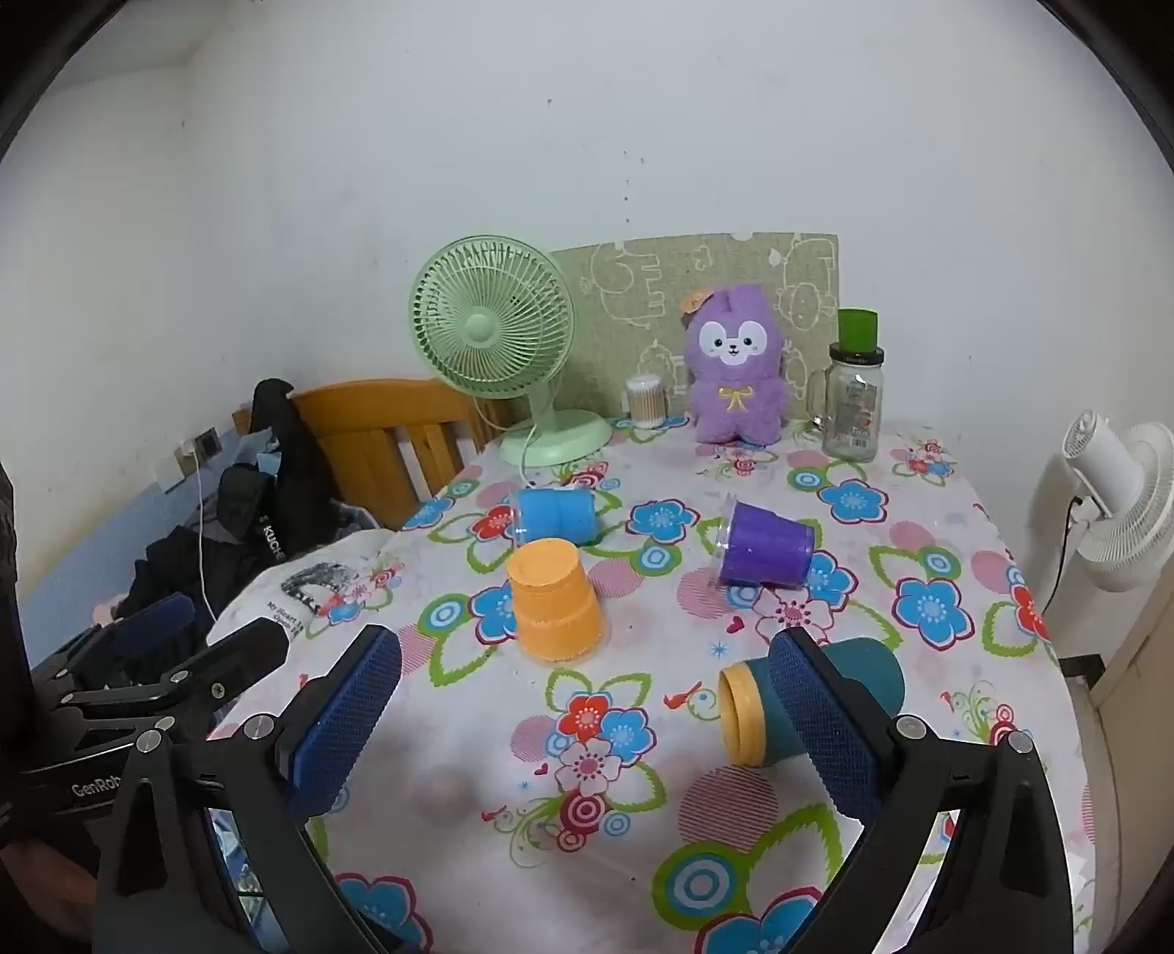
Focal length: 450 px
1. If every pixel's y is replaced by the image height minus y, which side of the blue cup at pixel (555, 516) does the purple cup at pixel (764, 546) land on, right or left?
right
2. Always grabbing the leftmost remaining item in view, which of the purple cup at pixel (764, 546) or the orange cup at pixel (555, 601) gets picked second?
the purple cup
